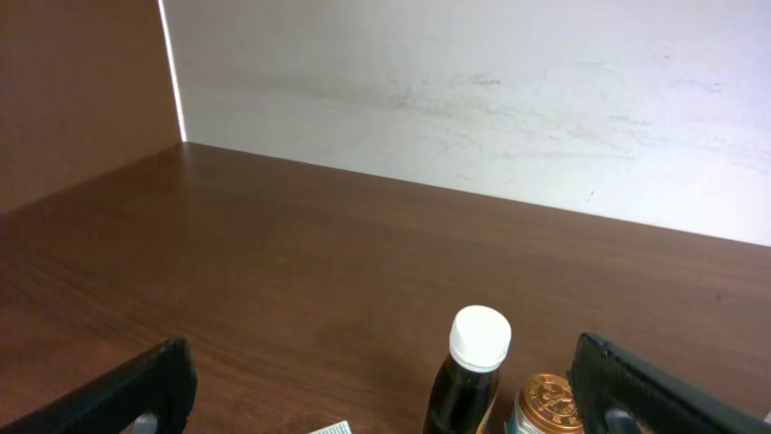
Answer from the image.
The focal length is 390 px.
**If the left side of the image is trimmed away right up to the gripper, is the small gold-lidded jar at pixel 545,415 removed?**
no

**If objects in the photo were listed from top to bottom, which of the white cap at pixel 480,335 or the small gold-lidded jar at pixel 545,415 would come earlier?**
the white cap

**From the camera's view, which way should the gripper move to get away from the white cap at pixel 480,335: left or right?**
left

